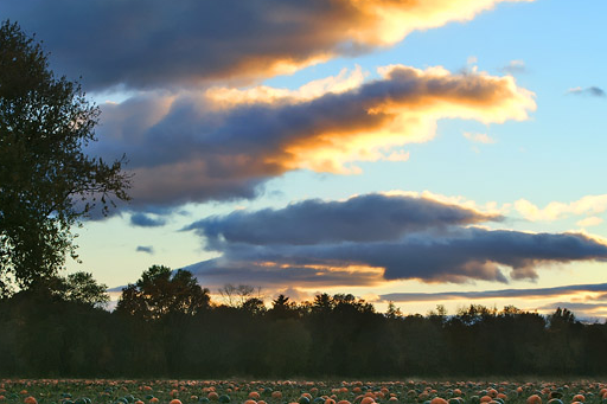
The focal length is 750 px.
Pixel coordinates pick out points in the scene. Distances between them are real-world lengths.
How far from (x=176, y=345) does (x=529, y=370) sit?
69.6 ft

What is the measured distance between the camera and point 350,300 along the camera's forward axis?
180ft

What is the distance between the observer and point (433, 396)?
46.4 feet

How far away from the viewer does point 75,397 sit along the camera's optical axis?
14.5 m

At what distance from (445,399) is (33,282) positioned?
612 inches

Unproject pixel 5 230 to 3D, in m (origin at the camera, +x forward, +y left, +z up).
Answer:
(22.03, 9.00, -0.85)

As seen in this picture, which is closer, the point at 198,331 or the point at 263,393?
the point at 263,393

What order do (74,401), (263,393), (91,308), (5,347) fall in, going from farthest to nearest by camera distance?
(91,308)
(5,347)
(263,393)
(74,401)

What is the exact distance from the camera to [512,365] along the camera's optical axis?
4630cm

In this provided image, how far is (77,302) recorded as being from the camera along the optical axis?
41862 millimetres

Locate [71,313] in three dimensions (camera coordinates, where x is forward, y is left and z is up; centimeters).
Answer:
(3879, 1230, -591)

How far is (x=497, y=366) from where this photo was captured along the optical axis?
46.2m

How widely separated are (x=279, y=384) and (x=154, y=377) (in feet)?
51.2

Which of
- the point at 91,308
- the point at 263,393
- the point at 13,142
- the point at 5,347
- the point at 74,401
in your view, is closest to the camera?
the point at 74,401

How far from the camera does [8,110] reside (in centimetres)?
2501

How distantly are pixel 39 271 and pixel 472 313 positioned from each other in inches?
1502

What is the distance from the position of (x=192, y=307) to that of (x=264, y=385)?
27.2m

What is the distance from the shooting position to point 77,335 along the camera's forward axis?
124 feet

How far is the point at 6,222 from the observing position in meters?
21.1

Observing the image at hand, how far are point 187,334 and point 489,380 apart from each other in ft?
66.5

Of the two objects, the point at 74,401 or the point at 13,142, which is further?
the point at 13,142

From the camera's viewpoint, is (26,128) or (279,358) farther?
(279,358)

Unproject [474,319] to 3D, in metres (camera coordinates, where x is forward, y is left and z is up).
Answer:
(52.24, -11.82, -8.15)
